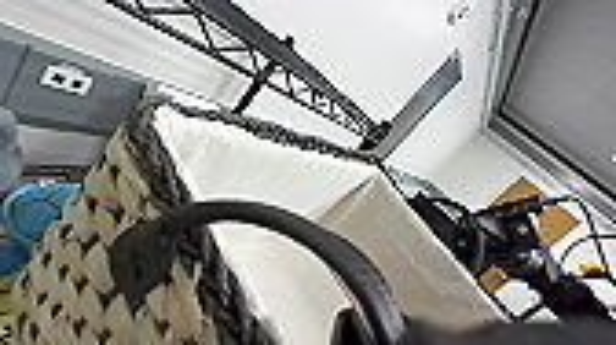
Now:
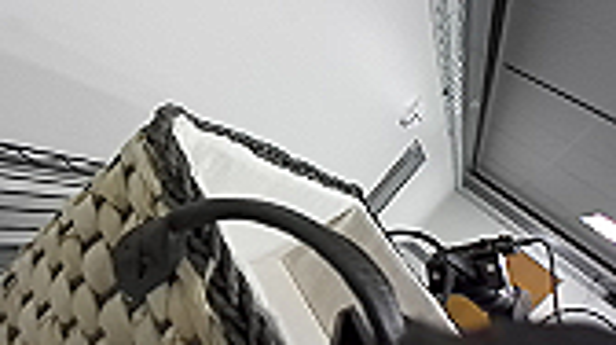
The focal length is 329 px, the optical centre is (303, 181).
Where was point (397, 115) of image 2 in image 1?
[445, 7]
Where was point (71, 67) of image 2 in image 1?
out of view
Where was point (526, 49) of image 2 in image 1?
out of view
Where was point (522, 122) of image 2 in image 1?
[567, 44]
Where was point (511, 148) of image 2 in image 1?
[548, 79]
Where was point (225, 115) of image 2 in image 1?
out of view
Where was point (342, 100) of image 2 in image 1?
out of view
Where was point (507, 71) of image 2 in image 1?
out of view
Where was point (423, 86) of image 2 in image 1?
out of view
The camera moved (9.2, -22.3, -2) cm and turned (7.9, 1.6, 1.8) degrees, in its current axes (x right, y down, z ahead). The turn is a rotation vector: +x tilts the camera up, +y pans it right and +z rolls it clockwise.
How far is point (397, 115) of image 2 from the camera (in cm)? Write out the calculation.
Match in image 1: (445, 7)
Lens distortion: small
Corrected for the turn = (445, 7) rotated by (-7.9, -1.6, -1.8) degrees = (422, 59)
Disparity in y = 59 - 115 = -56 px
Pixels from centre = 59 - 181 = -122 px
Depth = (focal length · move down - pixels from centre · move ahead) / disparity = (329 · (-22.3) - (-122) · (-2)) / (-56) = (-7336.7 - 244) / (-56) = -7580.7 / (-56) = 135.4 cm
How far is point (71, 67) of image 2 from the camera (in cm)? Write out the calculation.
Match in image 1: out of view, so can't triangulate
Depth by eye ≈ 47.5 cm
